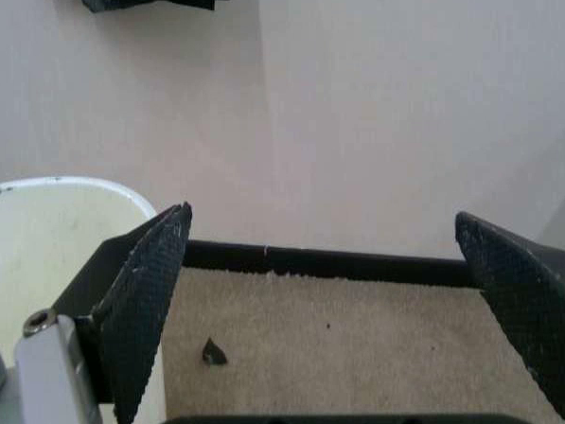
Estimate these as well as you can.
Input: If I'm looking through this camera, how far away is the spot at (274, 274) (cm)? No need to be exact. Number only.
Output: 67
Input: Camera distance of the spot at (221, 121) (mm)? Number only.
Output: 565
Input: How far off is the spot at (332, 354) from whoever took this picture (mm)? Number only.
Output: 539
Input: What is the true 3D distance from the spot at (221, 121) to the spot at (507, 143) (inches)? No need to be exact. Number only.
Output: 21
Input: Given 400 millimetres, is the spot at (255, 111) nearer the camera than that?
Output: no
